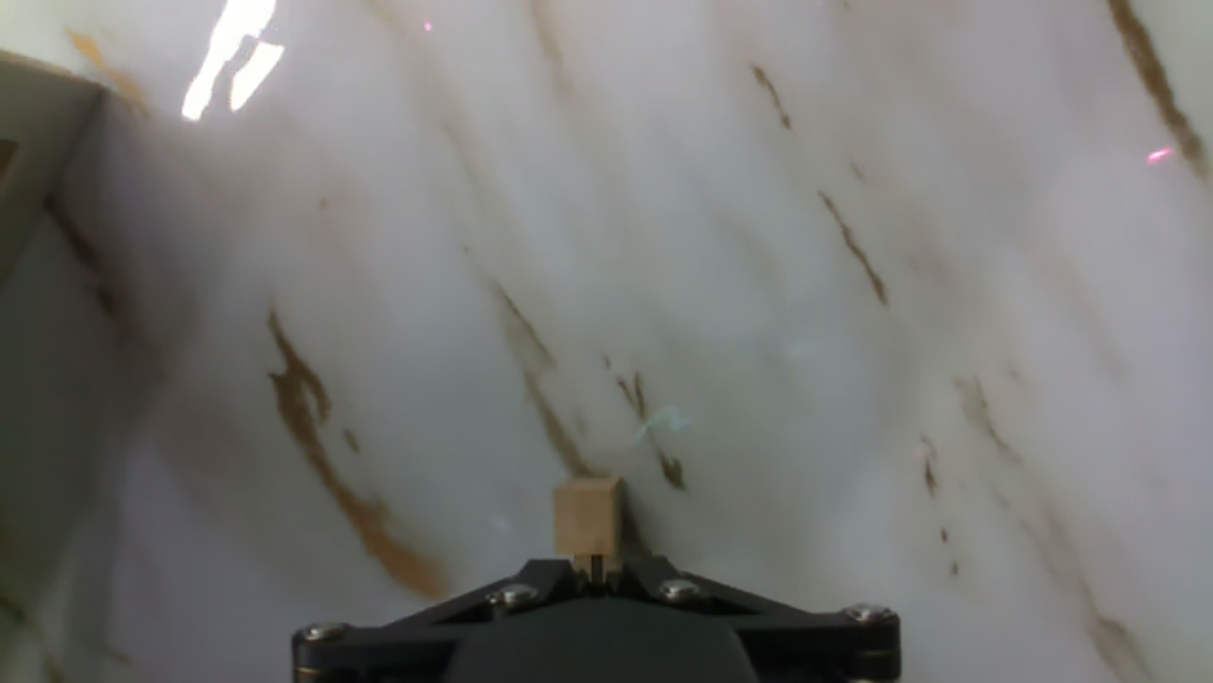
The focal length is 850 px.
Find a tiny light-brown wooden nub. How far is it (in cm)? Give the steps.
Position in the image: (588, 499)
Opposite edges: (554, 516), (620, 516)
Size in pixels = 620 − 554 = 66 px
True size ≈ 2.1 cm
Depth = focal length × true size ÷ size in pixels = 850 × 2.1 ÷ 66 = 27.0 cm
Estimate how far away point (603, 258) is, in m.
0.27
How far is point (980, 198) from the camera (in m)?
0.25
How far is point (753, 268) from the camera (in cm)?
26.5
